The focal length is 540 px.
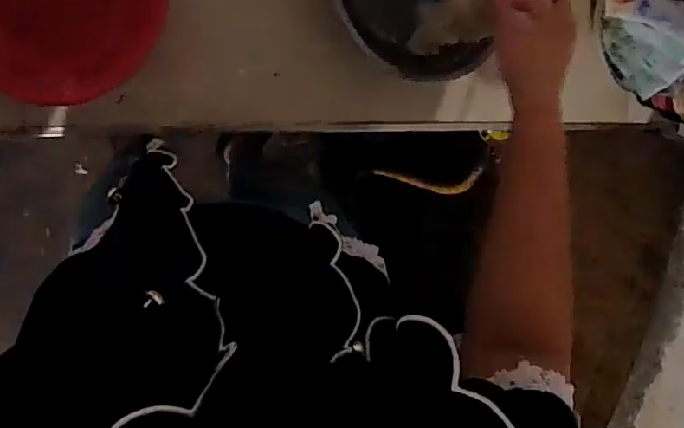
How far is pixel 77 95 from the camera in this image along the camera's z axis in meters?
0.438

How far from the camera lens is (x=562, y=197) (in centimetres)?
41.0

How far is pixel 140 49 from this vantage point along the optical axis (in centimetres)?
41.8

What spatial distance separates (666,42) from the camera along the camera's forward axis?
0.561m

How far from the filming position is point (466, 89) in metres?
0.611

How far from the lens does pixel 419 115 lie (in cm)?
60.2

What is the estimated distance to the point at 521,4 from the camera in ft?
1.368

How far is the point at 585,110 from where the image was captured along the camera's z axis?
0.728m

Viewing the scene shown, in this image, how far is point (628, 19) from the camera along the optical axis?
588 mm
